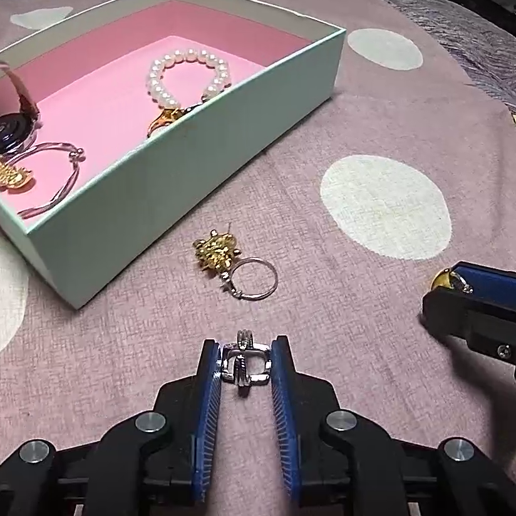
- Any idea how wide the gold charm seen at (217, 254) is?
- Probably around 1.7 centimetres.
- If you stretched a string from the pink-lined box seen at (85, 67) straight to the gold charm seen at (217, 254), how long would it be?
- Around 18.2 centimetres.
- Which has the lower depth value, the pink-lined box seen at (85, 67) or the gold charm seen at (217, 254)?
- The gold charm, I think.
